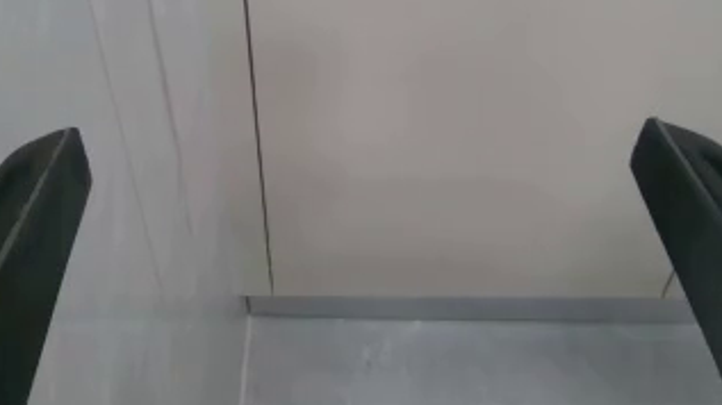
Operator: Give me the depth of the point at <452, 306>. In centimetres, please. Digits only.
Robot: 84.1
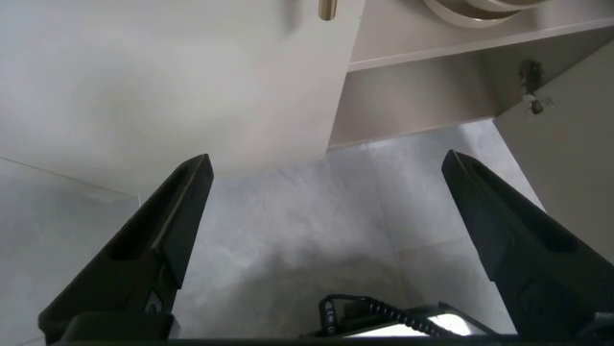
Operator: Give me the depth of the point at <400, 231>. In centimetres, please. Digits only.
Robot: 73.2
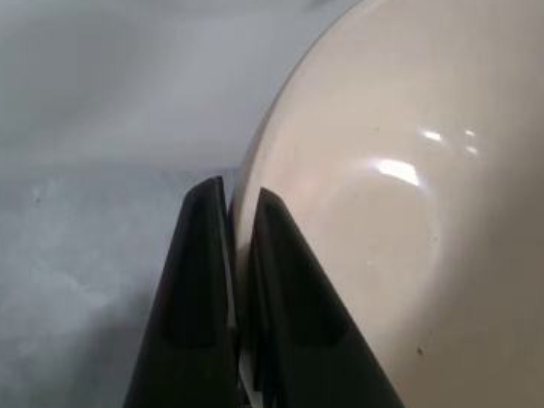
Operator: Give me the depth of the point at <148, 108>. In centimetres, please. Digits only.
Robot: 42.7
